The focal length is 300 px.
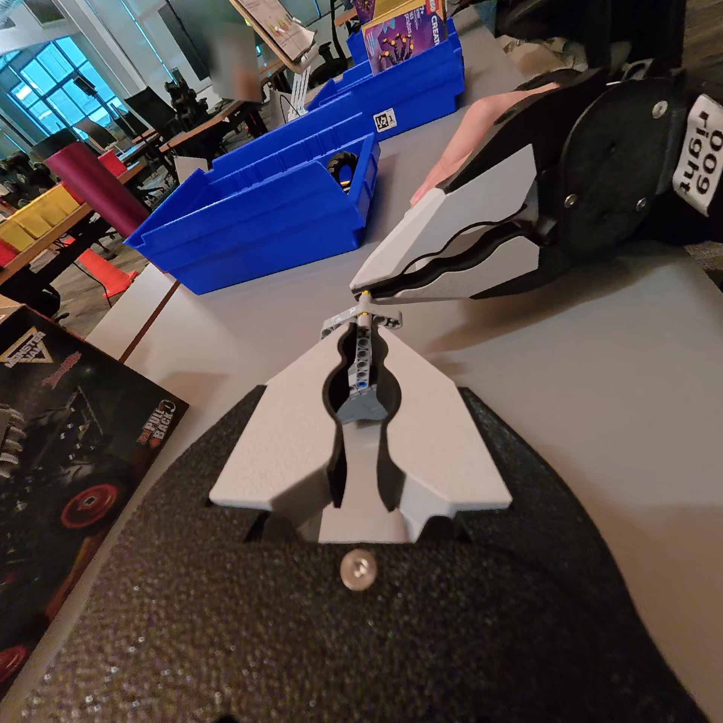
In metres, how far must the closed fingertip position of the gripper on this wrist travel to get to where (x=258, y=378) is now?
0.17

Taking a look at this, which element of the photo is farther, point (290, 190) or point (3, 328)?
point (290, 190)

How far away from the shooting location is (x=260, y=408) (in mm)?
88

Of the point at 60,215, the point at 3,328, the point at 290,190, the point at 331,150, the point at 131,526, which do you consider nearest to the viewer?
the point at 131,526

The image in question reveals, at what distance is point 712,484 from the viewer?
0.426 feet

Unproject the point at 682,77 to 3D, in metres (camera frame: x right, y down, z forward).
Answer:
(0.131, -0.116, 0.124)

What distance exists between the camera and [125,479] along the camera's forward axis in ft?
0.83

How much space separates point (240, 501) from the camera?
0.06 metres

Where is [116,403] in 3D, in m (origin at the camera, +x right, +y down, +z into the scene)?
(-0.198, 0.034, 0.244)

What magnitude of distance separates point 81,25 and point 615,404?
28.745 feet

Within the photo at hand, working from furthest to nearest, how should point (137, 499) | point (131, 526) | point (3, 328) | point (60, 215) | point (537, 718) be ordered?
point (60, 215), point (137, 499), point (3, 328), point (131, 526), point (537, 718)

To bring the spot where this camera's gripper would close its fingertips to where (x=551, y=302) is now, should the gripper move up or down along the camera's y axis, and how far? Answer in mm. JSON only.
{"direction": "up", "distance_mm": 27}

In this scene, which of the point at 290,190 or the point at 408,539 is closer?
the point at 408,539

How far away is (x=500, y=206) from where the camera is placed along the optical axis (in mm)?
145

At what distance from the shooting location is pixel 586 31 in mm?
674

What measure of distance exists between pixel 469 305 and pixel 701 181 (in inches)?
5.14

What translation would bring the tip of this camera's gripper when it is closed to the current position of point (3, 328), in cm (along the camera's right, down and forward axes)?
(-22.6, -0.6, 3.9)

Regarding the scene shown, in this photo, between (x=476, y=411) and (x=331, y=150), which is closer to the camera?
(x=476, y=411)

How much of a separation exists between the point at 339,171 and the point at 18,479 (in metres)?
0.45

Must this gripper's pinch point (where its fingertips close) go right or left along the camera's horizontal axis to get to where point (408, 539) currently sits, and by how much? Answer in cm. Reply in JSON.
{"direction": "right", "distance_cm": 2.5}

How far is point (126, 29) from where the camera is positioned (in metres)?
4.89

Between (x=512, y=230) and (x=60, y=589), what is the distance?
0.38 metres

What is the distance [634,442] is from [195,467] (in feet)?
0.62

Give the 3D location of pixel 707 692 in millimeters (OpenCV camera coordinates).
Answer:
(115, 110, 101)

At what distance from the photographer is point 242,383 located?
292 mm

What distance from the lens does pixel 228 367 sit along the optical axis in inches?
12.42

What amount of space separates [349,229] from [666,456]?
0.31m
